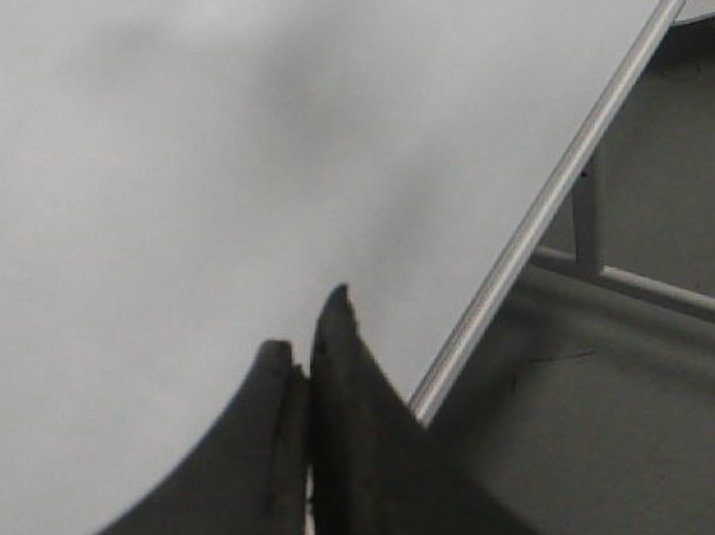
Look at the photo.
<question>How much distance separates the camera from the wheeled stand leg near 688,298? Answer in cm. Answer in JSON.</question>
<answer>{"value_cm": 126.4}</answer>
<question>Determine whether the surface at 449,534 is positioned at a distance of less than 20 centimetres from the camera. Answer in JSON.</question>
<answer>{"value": true}</answer>
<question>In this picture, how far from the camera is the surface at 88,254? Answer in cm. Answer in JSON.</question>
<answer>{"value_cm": 35.2}</answer>
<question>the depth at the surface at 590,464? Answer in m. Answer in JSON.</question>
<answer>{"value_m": 1.190}</answer>
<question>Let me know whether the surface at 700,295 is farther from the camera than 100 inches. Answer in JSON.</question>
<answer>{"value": false}</answer>
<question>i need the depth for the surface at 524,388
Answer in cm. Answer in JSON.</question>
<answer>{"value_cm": 128.6}</answer>
